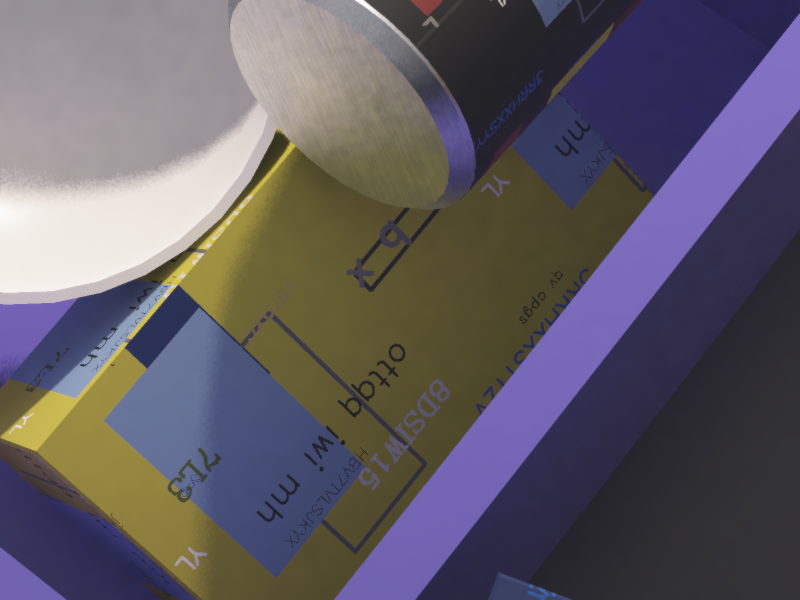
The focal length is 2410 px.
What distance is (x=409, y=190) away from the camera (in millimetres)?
577

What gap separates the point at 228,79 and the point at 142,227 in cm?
4.6

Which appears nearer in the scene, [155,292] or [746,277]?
[155,292]

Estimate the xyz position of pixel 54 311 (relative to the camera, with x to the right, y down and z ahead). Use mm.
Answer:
(-102, 3, 707)

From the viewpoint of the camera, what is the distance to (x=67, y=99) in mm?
648

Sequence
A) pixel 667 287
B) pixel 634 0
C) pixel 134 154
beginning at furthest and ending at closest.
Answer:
pixel 134 154
pixel 634 0
pixel 667 287

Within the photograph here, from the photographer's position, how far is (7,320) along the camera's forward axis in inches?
27.80

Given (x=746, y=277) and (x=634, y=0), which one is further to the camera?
(x=746, y=277)

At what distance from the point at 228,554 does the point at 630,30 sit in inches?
8.75

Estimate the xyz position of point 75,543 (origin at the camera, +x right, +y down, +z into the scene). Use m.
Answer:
(-0.092, 0.069, 0.684)

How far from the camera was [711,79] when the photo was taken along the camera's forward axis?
0.729 meters

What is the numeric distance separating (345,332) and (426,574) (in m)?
0.126

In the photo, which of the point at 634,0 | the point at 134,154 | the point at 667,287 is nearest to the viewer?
the point at 667,287

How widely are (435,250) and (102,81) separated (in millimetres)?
102

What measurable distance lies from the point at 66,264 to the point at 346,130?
3.78 inches

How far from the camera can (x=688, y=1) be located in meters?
0.737

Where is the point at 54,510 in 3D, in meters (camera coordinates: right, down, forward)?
(-0.099, 0.060, 0.687)

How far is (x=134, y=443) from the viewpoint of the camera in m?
0.600

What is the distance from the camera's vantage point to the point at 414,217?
631 mm

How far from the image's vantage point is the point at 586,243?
65.4 centimetres

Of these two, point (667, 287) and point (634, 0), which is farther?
point (634, 0)

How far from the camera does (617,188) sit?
0.657m

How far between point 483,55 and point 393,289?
3.92 inches
